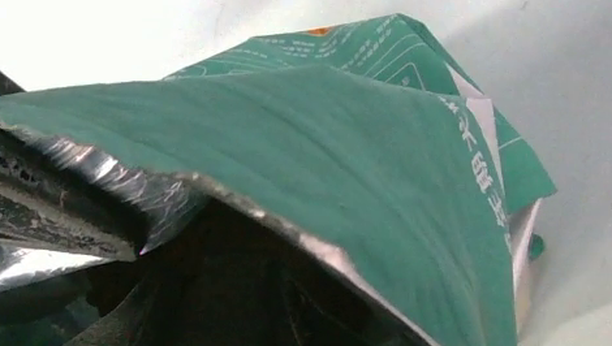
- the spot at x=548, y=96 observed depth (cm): 38.7
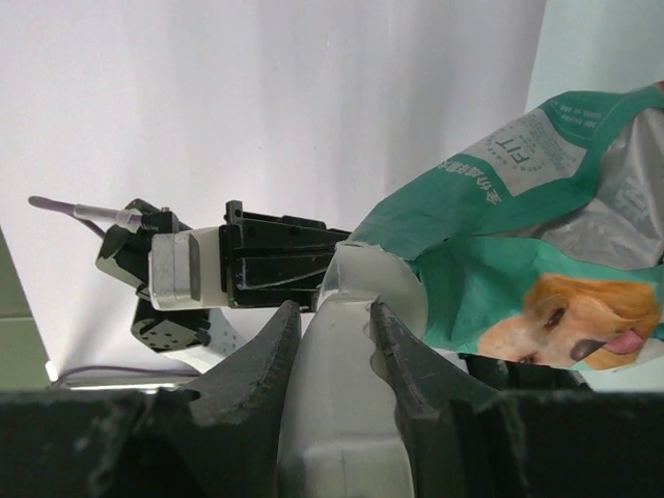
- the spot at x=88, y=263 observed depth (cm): 87.8
